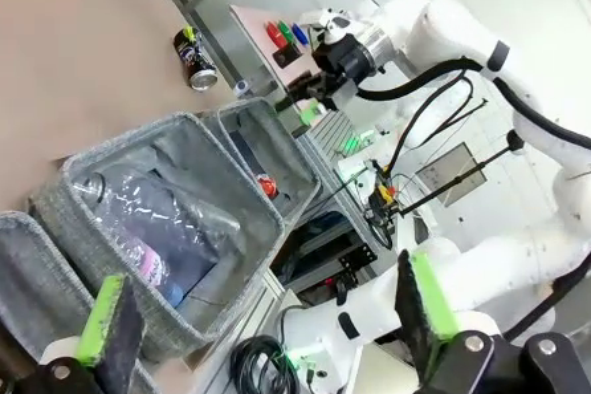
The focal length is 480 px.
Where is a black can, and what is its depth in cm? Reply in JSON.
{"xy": [200, 73], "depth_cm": 91.7}
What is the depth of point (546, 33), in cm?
236.9
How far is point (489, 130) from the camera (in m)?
2.543
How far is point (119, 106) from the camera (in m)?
0.698
